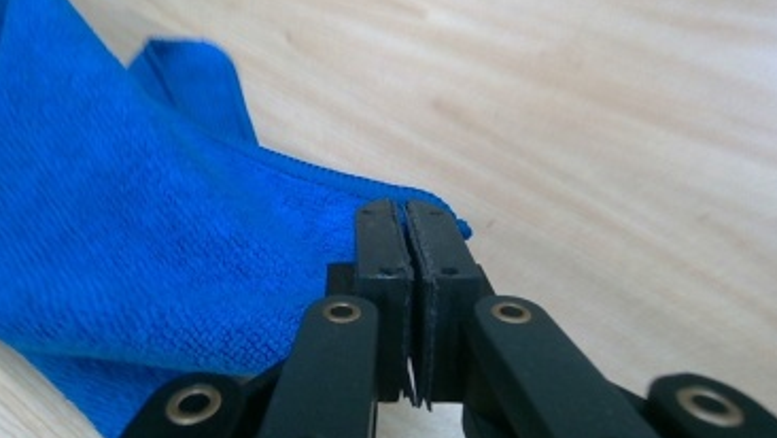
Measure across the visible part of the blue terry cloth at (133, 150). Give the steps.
Real size ≈ 16.1 cm
Edge pixels: (4, 341), (205, 46)
Size in pixels = √((205 - 4)² + (341 - 46)²) = 357 px
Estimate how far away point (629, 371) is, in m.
0.151
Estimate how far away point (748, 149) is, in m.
0.190
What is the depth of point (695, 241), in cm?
17.2
